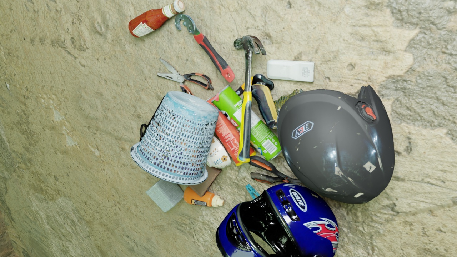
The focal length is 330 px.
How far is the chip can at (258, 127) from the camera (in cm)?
91.8
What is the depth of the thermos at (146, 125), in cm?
113.7
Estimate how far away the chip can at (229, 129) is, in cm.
97.9
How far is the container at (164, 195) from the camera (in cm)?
125.3
